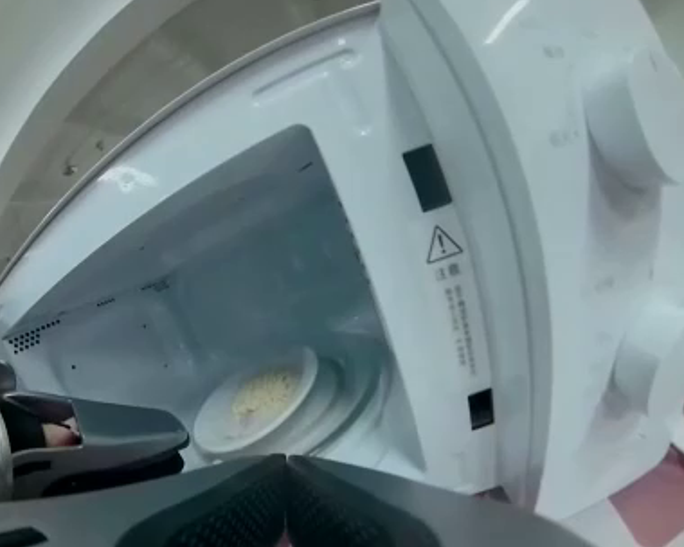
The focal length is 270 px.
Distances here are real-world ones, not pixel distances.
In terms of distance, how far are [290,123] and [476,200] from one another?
6.6cm

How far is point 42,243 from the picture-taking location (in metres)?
0.096

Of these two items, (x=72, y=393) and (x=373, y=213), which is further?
(x=72, y=393)

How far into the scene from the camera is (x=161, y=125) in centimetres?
8.9

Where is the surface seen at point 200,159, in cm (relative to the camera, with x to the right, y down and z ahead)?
(-5.1, -4.5, 9.2)

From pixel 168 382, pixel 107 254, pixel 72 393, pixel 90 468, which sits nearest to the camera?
pixel 90 468

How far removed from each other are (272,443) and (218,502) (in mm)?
143

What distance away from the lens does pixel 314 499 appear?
0.235ft

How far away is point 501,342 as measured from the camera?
0.308 feet

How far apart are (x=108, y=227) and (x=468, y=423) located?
0.612 feet

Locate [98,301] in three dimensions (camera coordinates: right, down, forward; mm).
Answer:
(-272, 23, 230)

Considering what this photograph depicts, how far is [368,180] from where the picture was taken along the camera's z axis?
0.308 feet

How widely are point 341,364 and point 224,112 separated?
23.5 cm

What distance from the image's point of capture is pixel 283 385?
0.749 feet

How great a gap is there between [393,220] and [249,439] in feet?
0.622

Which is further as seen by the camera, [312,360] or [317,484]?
[312,360]

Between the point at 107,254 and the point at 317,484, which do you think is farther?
the point at 107,254

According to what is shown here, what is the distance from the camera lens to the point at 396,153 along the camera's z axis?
92mm

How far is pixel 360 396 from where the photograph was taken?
0.199 meters

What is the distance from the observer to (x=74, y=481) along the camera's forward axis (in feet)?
0.180

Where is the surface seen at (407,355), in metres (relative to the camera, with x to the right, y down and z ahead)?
(0.026, 0.031, 0.104)

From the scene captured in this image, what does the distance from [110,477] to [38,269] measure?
0.126 metres

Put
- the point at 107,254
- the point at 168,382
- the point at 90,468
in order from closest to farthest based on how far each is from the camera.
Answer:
the point at 90,468 < the point at 107,254 < the point at 168,382
